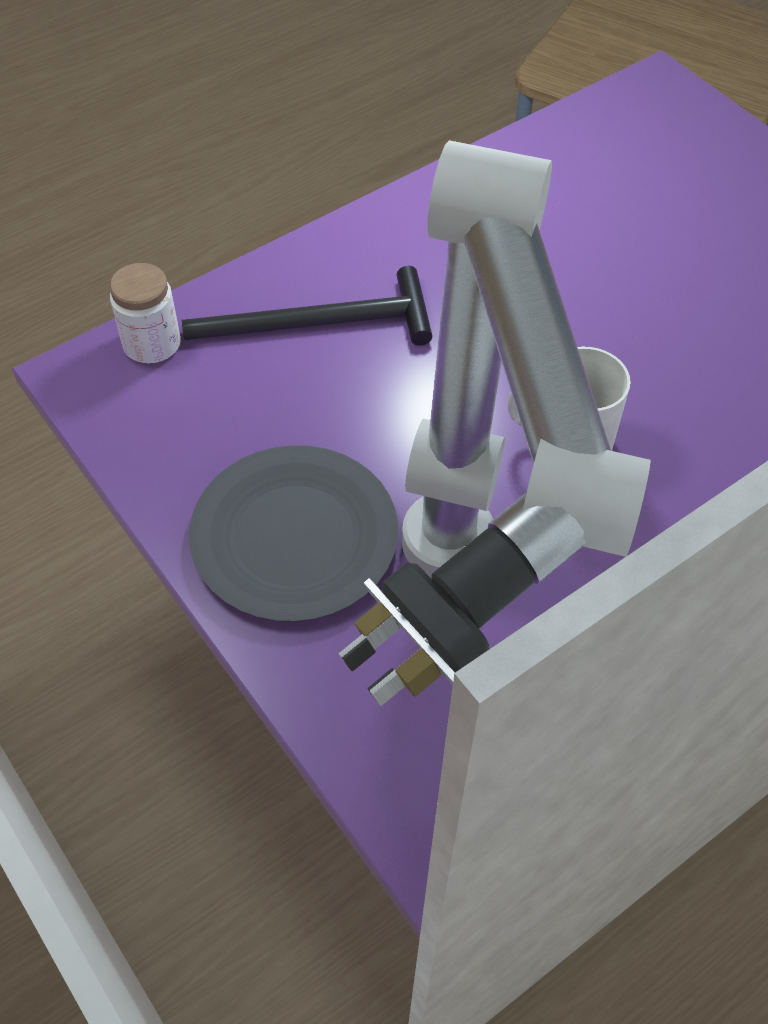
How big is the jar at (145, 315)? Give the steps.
True span ≈ 11.7 cm
Opposite edges: (133, 264), (157, 361)
Apparent span = √((157 - 133)² + (361 - 264)²) = 100 px
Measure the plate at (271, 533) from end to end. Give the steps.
True span ≈ 22.3 cm
Opposite edges: (189, 533), (397, 533)
Apparent span = 397 - 189 = 208 px
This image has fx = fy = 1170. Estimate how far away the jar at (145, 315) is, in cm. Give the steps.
Depth = focal length × true span / apparent span = 1170 × 11.7 / 100 = 136.9 cm
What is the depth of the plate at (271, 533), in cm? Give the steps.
Depth = focal length × true span / apparent span = 1170 × 22.3 / 208 = 125.4 cm
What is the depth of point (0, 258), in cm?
246.6
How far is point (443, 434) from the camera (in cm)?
108.7
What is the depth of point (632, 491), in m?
0.84
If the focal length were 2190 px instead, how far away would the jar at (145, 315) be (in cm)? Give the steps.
Depth = focal length × true span / apparent span = 2190 × 11.7 / 100 = 256.2 cm
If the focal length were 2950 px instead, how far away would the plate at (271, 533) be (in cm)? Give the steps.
Depth = focal length × true span / apparent span = 2950 × 22.3 / 208 = 316.3 cm
